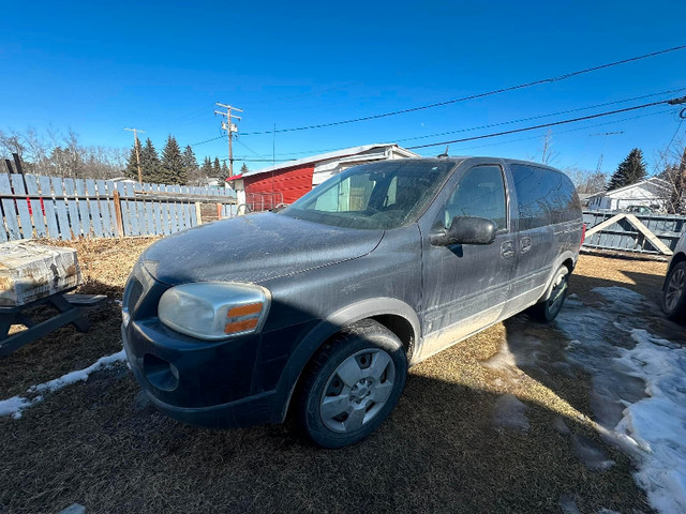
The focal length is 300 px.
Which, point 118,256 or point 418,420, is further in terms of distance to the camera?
point 118,256

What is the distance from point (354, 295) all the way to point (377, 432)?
3.53 ft

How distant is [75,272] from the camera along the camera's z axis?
2.97 metres

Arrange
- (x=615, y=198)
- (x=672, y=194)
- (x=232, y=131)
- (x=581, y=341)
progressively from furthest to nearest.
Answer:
(x=615, y=198) > (x=232, y=131) > (x=672, y=194) > (x=581, y=341)

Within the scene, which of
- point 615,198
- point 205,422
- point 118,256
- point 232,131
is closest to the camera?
point 205,422

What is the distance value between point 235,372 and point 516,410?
2.17 metres

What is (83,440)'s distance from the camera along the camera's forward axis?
188 centimetres

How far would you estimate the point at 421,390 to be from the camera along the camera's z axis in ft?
8.20

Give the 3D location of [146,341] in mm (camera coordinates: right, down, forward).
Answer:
(-952, 407, 1456)

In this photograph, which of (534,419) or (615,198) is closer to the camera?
(534,419)

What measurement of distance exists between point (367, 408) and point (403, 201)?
1445 millimetres

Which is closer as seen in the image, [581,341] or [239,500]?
[239,500]

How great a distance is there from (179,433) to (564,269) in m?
4.37

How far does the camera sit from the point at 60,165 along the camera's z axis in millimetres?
36844

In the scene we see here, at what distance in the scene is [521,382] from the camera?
8.80 ft

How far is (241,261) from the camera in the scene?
1.54 metres

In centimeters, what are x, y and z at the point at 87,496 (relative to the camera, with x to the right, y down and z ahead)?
(-133, 124, 156)

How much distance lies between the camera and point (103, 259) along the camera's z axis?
230 inches

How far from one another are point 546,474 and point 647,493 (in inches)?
20.6

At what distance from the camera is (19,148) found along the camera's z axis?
97.7 feet

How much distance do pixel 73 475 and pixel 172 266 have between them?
129 cm

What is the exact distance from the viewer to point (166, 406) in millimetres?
1444

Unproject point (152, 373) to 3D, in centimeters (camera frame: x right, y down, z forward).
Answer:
(-95, 58, 150)
